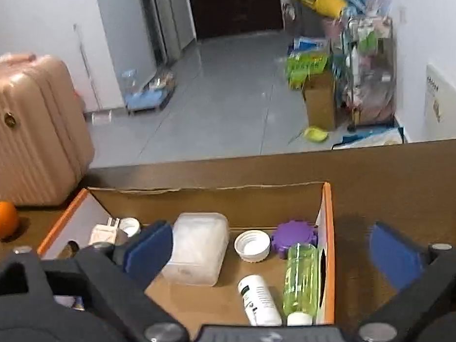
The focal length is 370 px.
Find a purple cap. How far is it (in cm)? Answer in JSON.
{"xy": [292, 232], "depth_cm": 41.9}
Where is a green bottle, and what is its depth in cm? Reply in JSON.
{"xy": [302, 271], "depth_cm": 34.8}
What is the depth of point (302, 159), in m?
0.589
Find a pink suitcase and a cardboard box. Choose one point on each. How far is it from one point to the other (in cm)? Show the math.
Pink suitcase: pixel (12, 135), depth ≈ 46.2 cm
Cardboard box: pixel (319, 86), depth ≈ 215.1 cm
Gap across the image ≈ 74.9 cm
Depth gap = 215.1 - 46.2 = 168.9 cm
Distance = √(gap across the image² + depth gap²) = √(74.9² + 168.9²) = 184.8 cm
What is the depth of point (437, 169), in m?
0.513
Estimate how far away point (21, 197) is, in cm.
52.3
